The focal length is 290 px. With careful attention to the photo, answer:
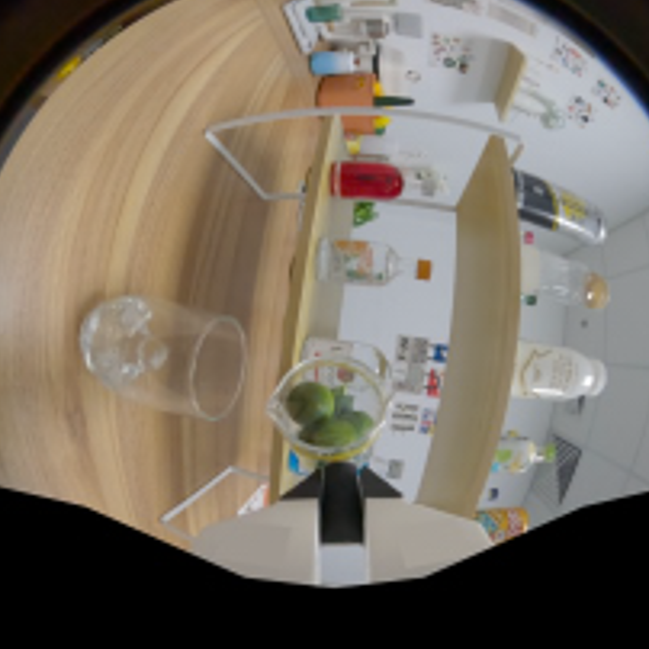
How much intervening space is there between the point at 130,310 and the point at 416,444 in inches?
83.51

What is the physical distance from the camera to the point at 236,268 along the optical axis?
39.9 centimetres

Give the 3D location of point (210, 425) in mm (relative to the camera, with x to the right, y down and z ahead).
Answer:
(-167, 146, 367)

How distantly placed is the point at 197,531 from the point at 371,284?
0.43m

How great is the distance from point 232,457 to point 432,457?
33.1 centimetres

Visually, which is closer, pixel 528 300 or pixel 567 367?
pixel 567 367

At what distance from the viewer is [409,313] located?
196.7cm

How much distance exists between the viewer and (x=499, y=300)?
20.0 cm

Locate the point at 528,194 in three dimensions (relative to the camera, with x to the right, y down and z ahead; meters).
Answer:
(0.188, -0.125, 0.187)

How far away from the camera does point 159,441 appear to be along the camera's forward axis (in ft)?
0.84

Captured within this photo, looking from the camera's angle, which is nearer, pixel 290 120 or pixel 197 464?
pixel 197 464

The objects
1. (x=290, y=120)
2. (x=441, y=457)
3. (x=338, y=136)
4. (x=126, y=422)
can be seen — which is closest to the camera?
(x=126, y=422)

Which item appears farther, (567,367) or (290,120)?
(290,120)

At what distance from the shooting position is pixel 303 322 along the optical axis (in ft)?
0.73

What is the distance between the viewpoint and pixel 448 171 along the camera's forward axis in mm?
1286

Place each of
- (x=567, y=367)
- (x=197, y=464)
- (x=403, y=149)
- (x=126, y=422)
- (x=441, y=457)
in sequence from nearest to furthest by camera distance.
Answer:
(x=567, y=367), (x=126, y=422), (x=441, y=457), (x=197, y=464), (x=403, y=149)

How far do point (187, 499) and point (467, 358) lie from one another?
0.40 metres

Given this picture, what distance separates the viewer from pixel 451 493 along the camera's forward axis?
22.1cm

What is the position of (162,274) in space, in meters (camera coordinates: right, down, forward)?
(-0.167, -0.053, 0.252)

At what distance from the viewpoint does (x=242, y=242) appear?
40.6cm

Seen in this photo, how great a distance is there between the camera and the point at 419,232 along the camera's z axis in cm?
198.2

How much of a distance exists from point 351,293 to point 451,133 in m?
1.34

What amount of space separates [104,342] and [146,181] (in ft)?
0.52
